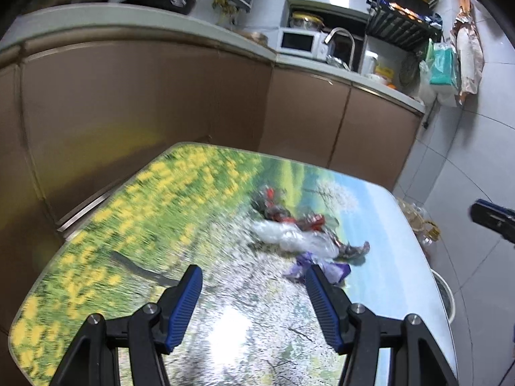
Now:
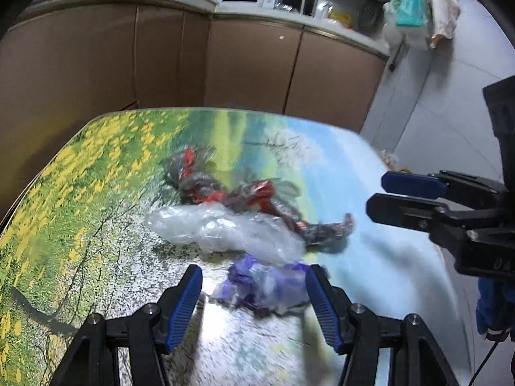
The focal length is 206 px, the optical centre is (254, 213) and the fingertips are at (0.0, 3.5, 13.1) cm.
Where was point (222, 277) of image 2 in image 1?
[290, 265]
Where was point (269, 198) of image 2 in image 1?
[321, 226]
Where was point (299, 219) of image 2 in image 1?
[337, 240]
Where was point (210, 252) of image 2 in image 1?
[285, 250]
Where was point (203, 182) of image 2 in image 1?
[281, 211]
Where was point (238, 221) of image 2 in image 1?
[304, 235]
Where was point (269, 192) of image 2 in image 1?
[322, 222]
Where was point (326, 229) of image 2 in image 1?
[352, 249]
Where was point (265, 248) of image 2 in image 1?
[319, 249]
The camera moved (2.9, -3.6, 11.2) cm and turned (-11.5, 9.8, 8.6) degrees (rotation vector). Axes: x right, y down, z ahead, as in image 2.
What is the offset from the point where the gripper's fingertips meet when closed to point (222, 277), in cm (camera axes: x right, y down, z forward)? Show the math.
In image 1: (290, 265)
Lens distortion: small
Corrected for the turn = (290, 265) rotated by (11.5, -9.8, -8.6) degrees = (258, 219)
Disparity in y = 219 - 277 = -58 px
Pixels from centre = 219 - 213 = 6 px
Depth = (focal length * move down - pixels from centre * move ahead) / disparity = (206 * (-3.6) - 6 * 11.2) / (-58) = (-741.6 - 67.2) / (-58) = -808.8 / (-58) = 13.9 cm
Right of the camera: about -2.3 cm
Down from the camera: about 4.5 cm
From the fingertips = (right, down, depth) - fingertips = (-2.3, 4.5, 13.9) - (0.0, 3.5, 13.1) = (-2.3, 1.0, 0.8) cm
Would closing now pinch that exact spot? maybe
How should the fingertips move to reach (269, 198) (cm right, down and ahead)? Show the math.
In image 1: (321, 226)
Lens distortion: small
Corrected for the turn = (321, 226) rotated by (11.5, -9.8, -8.6) degrees = (282, 177)
Disparity in y = 177 - 198 = -21 px
Pixels from centre = 177 - 213 = -36 px
Depth = (focal length * move down - pixels from centre * move ahead) / disparity = (206 * (-3.6) - (-36) * 11.2) / (-21) = (-741.6 - (-403.2)) / (-21) = -338.4 / (-21) = 16.1 cm
Right of the camera = (x - centre x) * depth / focal length = (269 - 254) * 16.1 / 206 = 1.2 cm
Down from the camera = (y - centre y) * depth / focal length = (198 - 213) * 16.1 / 206 = -1.2 cm
From the fingertips = (right, down, depth) - fingertips = (1.2, -1.2, 16.1) - (0.0, 3.5, 13.1) = (1.2, -4.7, 3.0) cm
Would closing now pinch that exact spot? no
